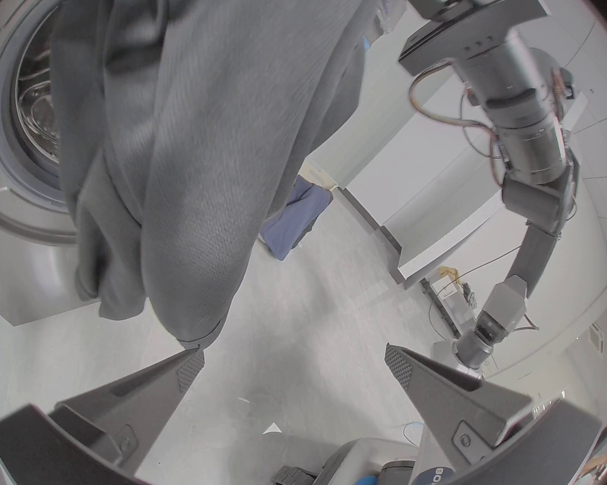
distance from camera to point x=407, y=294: 176 centimetres
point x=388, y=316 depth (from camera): 121 centimetres
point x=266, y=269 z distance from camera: 78 centimetres
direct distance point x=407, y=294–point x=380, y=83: 183 centimetres
